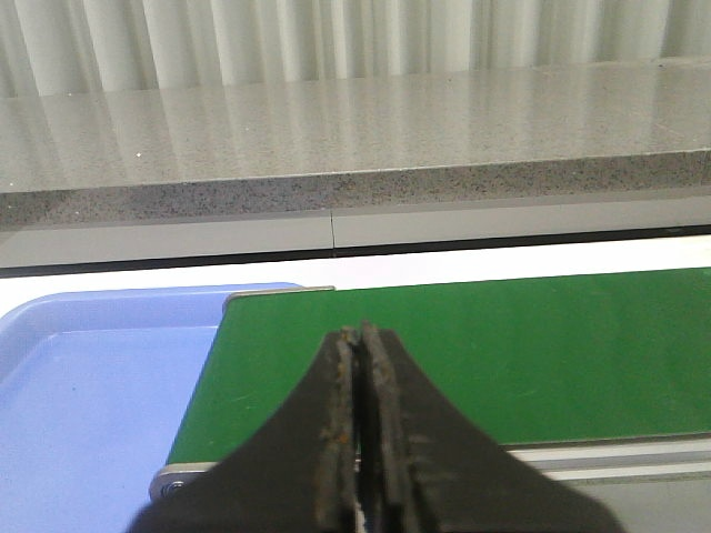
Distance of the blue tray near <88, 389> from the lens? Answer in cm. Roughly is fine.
I'd say 41 cm.
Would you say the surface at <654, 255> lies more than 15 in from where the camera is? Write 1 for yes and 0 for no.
1
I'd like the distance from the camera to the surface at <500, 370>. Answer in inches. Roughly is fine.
The camera is 12 in from the surface at <500, 370>.
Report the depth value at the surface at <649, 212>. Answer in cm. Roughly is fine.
The camera is 58 cm from the surface at <649, 212>.
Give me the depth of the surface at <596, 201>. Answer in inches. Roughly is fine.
The camera is 22 in from the surface at <596, 201>.
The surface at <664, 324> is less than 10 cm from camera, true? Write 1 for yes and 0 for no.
0
